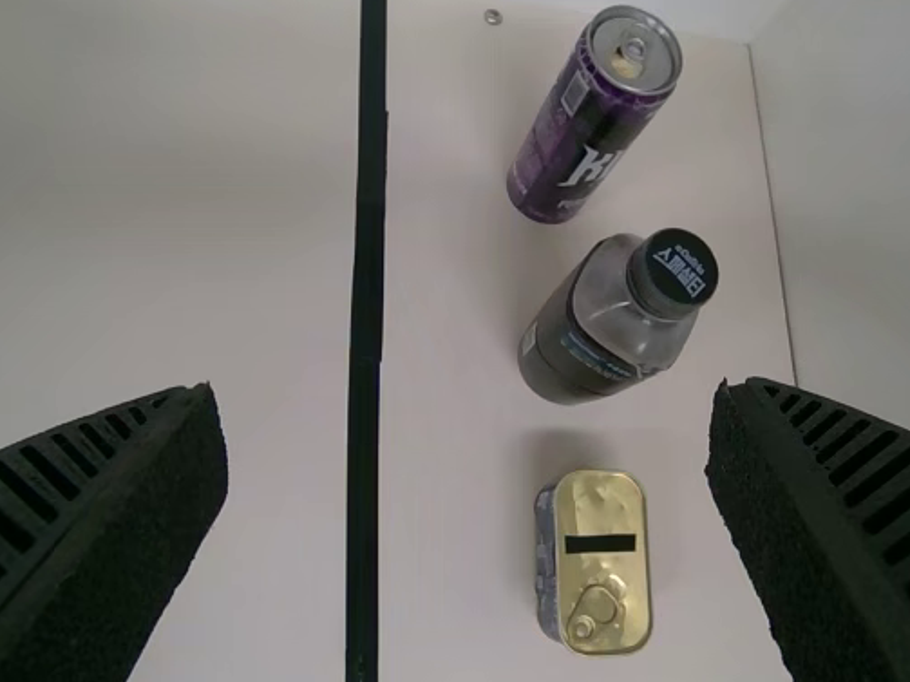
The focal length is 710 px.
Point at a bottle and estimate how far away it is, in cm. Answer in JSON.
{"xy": [616, 324], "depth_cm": 34.8}
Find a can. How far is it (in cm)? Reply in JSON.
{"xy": [623, 66], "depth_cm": 36.7}
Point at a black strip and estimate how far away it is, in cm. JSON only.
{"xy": [366, 321], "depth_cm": 44.5}
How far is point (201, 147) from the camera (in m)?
0.445
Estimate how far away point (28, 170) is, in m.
0.412
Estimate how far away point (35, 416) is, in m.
0.379
